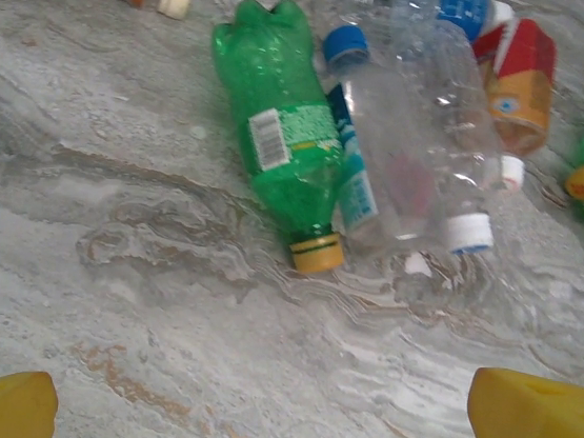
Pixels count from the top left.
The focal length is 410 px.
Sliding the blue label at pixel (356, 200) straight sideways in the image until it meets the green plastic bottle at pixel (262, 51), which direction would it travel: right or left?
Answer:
Left.
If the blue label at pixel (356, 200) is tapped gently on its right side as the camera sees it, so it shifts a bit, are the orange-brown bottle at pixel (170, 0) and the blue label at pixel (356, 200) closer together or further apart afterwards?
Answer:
Closer together.
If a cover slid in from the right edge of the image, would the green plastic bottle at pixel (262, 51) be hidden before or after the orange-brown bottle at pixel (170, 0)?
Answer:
Before.
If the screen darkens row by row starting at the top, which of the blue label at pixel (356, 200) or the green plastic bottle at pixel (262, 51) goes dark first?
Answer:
The green plastic bottle.
